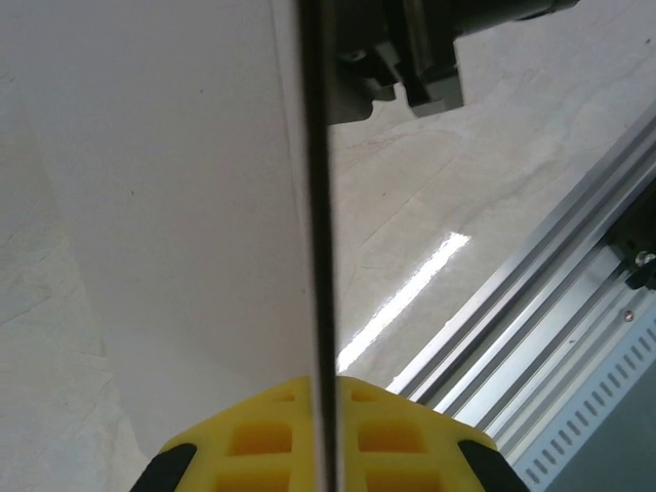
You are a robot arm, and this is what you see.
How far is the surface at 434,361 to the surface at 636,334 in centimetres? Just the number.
19
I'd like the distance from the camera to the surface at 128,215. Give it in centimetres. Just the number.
26
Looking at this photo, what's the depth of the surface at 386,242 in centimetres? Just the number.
31
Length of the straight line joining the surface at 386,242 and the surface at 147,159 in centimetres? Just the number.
18
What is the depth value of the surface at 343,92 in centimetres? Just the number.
14
